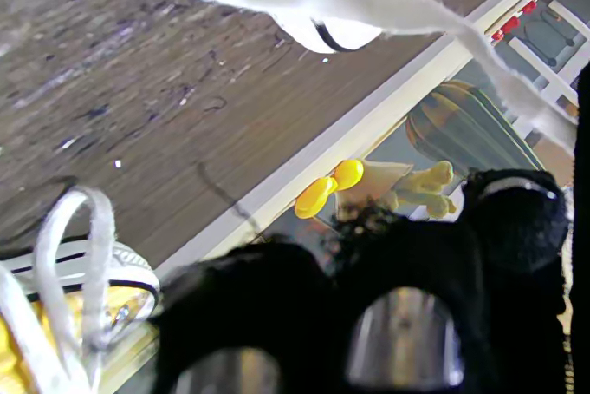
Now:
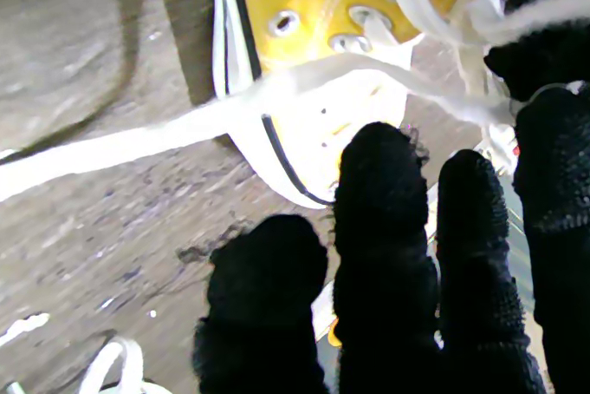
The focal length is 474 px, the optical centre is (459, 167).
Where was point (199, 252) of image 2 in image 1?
[173, 97]
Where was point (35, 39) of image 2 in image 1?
out of view
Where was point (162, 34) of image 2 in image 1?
out of view
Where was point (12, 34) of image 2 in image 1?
out of view
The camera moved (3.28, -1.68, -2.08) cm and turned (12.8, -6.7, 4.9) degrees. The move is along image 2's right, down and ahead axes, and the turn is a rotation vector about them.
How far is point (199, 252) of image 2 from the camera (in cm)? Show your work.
Same point in image 1: (173, 97)
Lens distortion: small
With the camera's turn undone = (173, 97) rotated by (-12.8, 6.7, -4.9) degrees = (244, 225)
Parallax in x = 244 - 199 = 45 px
Pixels from centre = 244 - 459 = -215 px
Depth = (focal length · move right - pixels from centre · move ahead) / parallax = (474 · 3.28 - (-215) · (-2.08)) / 45 = (1554.72 - 447.2) / 45 = 1107.52 / 45 = 24.6 cm
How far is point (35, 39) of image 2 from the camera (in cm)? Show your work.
Same point in image 1: out of view, so can't triangulate
Depth by eye ≈ 11.5 cm
